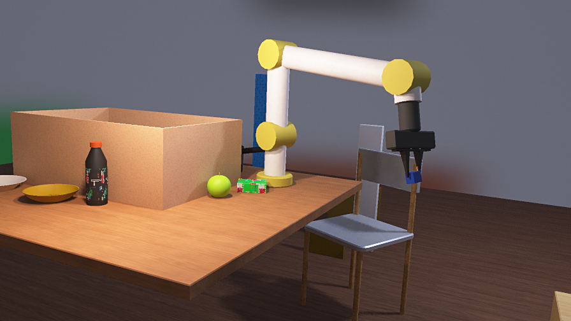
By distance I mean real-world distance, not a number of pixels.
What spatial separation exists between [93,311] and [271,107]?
158.5 centimetres

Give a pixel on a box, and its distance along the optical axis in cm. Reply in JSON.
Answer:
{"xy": [252, 186], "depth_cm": 149.9}

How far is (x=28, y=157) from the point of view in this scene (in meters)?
1.470

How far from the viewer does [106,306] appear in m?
2.488

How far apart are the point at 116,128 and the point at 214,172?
0.321 meters

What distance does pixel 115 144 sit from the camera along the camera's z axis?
1.305 meters

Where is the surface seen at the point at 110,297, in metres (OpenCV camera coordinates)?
(-0.954, 0.749, 2.588)

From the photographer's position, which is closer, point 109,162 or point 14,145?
point 109,162

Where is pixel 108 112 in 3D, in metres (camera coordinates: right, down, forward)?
(-0.683, -0.185, 1.827)

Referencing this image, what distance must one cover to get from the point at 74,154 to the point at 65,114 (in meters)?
0.345

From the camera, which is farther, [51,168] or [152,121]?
[152,121]

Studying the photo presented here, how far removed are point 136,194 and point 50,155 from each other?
13.40 inches

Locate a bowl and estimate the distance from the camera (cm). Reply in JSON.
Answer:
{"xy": [50, 191], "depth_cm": 136.3}

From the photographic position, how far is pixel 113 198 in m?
1.337

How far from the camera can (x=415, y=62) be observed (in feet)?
4.246

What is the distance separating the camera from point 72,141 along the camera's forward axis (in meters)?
1.376

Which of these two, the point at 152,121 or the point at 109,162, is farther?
the point at 152,121

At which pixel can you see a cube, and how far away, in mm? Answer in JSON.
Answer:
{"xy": [413, 177], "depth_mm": 1268}

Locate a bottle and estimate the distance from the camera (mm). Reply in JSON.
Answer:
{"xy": [96, 176], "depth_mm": 1263}

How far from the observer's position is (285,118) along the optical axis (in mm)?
1586

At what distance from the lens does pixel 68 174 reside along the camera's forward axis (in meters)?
1.402
